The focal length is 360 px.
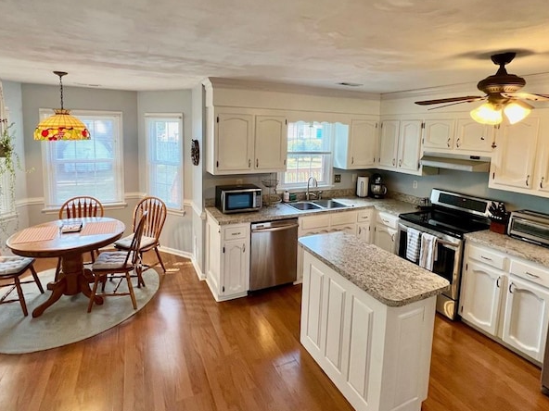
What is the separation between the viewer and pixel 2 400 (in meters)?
2.37

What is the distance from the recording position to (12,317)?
3366mm

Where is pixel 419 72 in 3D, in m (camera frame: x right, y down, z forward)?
(1.26, -1.15, 3.11)

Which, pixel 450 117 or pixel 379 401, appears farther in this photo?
pixel 450 117

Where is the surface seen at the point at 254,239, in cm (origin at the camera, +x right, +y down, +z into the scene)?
(-22, 37, 389)

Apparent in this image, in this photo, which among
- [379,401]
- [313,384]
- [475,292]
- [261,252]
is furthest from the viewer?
[261,252]

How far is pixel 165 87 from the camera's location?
4.62 meters

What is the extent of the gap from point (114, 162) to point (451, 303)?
4.72 m

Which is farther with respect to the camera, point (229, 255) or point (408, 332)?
point (229, 255)

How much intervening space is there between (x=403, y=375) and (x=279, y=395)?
2.91 feet

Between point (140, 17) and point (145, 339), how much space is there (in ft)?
8.51

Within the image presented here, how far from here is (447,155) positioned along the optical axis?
4027mm

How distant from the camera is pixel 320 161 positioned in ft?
16.7

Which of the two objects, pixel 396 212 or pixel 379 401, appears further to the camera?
pixel 396 212

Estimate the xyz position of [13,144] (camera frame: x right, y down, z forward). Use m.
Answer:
(-3.33, -0.77, 4.49)

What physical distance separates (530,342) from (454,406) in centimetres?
101

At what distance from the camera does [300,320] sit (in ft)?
11.6

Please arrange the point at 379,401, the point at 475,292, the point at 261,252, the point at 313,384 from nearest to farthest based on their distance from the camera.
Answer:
the point at 379,401
the point at 313,384
the point at 475,292
the point at 261,252

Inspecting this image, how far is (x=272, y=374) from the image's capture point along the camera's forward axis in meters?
2.74

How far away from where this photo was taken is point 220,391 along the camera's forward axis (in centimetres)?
255

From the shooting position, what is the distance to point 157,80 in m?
4.01

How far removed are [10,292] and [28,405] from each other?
1.84 meters

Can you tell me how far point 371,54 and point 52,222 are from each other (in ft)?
12.5
